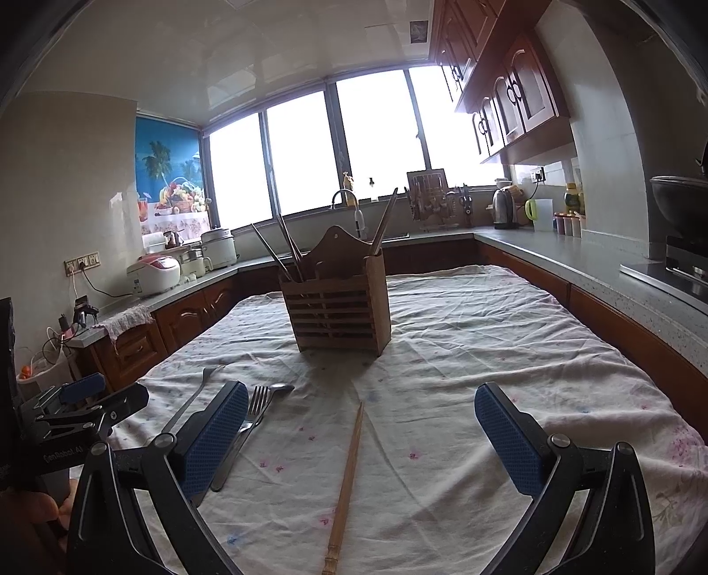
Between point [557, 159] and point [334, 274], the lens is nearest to point [334, 274].
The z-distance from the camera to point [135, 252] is 1307 mm.
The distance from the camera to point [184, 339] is 1137 mm.
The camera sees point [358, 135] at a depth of 1935 mm.
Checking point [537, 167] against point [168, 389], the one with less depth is point [168, 389].
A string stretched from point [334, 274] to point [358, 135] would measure 2034 mm.
